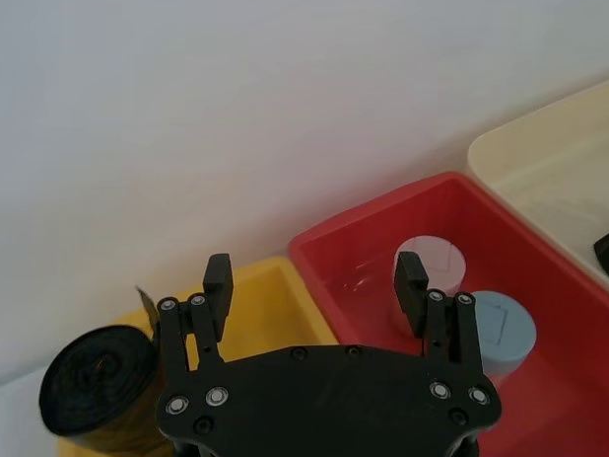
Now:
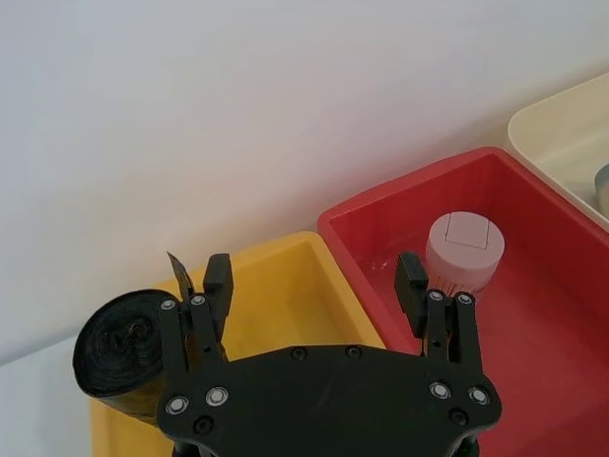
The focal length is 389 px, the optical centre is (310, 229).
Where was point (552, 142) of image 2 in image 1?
[509, 167]
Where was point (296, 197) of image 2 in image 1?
[266, 223]
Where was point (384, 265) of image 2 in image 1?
[354, 287]
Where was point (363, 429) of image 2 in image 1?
on the gripper
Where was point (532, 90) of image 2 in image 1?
[489, 118]
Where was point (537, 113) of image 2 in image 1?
[494, 139]
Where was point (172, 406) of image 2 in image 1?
on the gripper
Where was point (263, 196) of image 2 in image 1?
[233, 223]
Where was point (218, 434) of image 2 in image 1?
on the gripper
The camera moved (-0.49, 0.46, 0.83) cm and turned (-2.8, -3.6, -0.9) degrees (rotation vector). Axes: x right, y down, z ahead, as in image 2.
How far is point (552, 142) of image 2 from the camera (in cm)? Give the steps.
Same point in image 1: (509, 167)
Lens distortion: small
With the camera's turn undone = (509, 167) rotated by (2.8, 3.6, 0.9) degrees = (544, 148)
Disparity in x = 544 - 552 = -8 px, too small to triangulate
Depth by eye ~ 41.2 cm
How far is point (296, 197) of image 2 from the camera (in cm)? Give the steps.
Same point in image 1: (266, 223)
Lens distortion: small
With the camera's turn undone = (266, 223) rotated by (2.8, 3.6, 0.9) degrees = (291, 204)
Disparity in y = 204 - 197 = 7 px, too small to triangulate
Depth by eye ~ 33.0 cm
